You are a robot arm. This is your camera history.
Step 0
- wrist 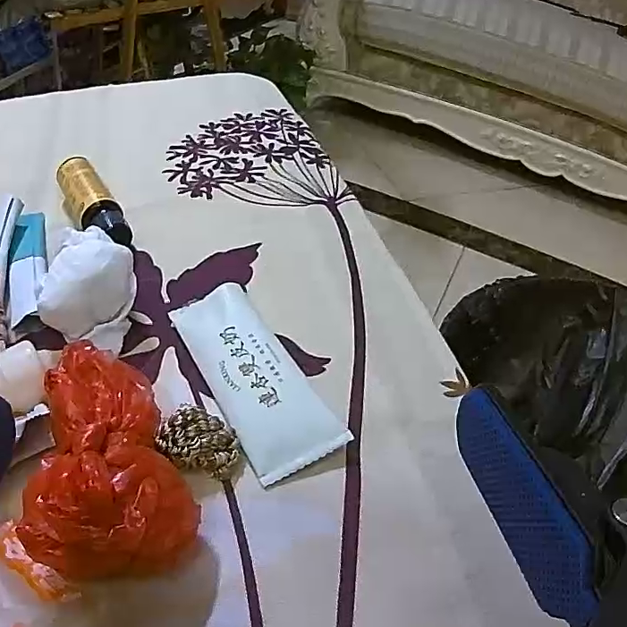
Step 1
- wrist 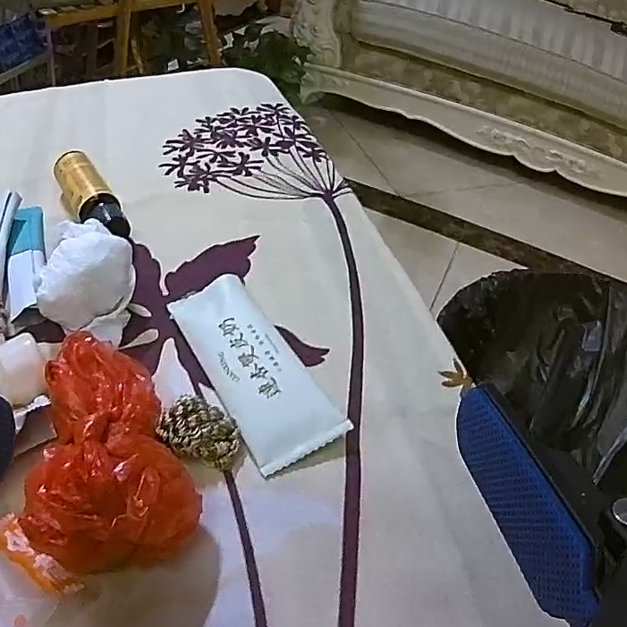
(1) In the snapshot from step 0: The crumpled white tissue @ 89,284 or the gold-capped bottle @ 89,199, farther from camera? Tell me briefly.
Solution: The gold-capped bottle, by depth.
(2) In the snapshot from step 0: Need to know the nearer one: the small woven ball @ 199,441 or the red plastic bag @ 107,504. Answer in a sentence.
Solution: That would be the red plastic bag.
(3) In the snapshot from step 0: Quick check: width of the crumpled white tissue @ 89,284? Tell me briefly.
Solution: Looks like 39 millimeters.
